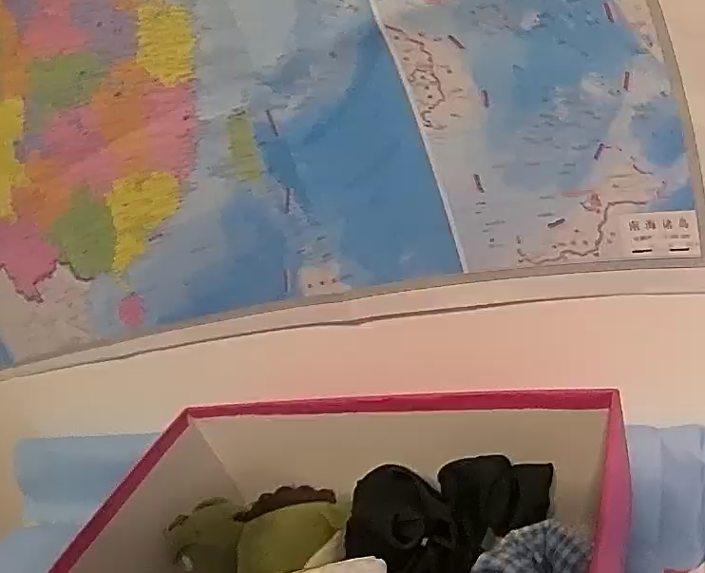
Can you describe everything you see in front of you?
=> A colourful map hangs on a pale wall, with coloured regions on the left and blue sea towards the right. Below it is an open box with a pink rim, holding an olive-green soft item, some black items and something in blue checked fabric. Light blue material shows on both sides of the box.
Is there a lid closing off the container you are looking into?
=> No, the container is open at the top.
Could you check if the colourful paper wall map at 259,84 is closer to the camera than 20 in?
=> yep
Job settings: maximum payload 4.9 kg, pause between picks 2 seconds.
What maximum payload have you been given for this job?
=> 4.9 kg
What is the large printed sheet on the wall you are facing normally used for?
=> Looking up places
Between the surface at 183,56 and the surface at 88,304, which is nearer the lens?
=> surface at 183,56
